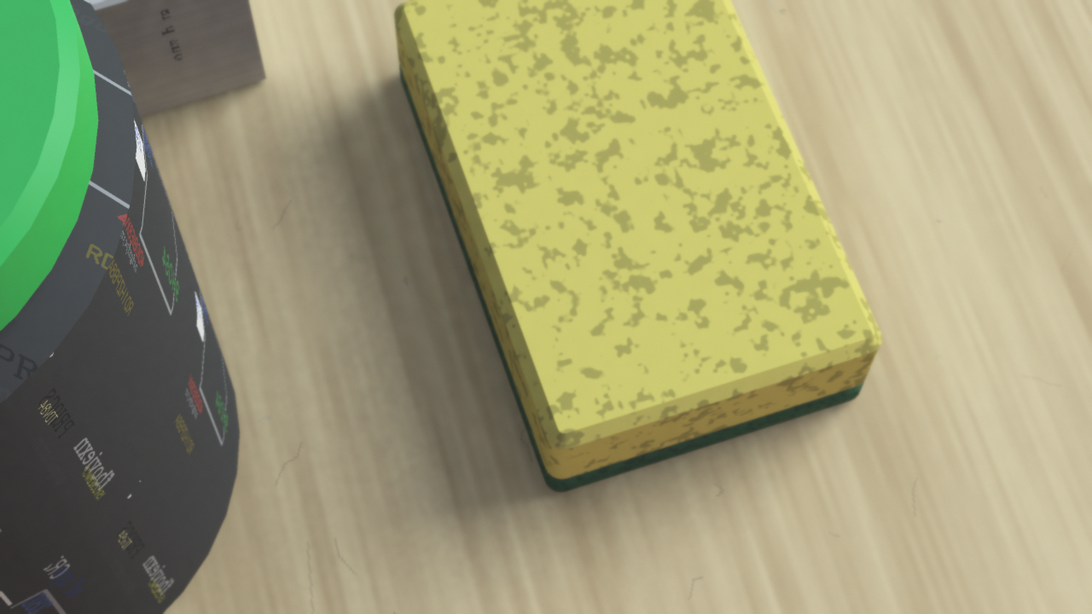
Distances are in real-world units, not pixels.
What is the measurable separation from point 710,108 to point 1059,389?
8.2 cm

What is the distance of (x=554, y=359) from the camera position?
32.4 cm

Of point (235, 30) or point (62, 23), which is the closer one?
point (62, 23)

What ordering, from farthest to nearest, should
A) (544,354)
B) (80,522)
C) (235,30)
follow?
(235,30) → (544,354) → (80,522)

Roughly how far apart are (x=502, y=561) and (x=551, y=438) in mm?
29

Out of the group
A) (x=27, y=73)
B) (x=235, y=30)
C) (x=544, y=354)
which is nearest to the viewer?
(x=27, y=73)

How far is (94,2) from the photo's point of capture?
0.336 metres

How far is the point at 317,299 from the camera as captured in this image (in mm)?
355

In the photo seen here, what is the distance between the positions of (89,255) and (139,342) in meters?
0.025

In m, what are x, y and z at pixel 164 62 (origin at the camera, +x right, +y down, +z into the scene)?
(-0.071, -0.046, 0.357)

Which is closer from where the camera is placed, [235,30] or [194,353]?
[194,353]

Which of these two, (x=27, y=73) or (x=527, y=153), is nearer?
(x=27, y=73)

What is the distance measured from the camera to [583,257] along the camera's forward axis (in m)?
0.332

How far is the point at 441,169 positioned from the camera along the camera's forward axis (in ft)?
1.156

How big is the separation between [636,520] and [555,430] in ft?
0.097

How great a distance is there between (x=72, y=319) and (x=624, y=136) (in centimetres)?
13.4

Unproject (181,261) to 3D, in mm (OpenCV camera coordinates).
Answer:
(-53, -7, 280)

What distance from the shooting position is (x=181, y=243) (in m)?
0.284

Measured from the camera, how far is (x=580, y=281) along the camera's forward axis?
330mm

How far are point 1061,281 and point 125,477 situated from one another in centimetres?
18.1

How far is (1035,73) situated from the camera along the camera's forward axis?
0.379m

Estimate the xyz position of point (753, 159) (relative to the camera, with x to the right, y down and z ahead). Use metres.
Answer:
(0.037, -0.026, 0.341)

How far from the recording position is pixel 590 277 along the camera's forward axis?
33.1cm
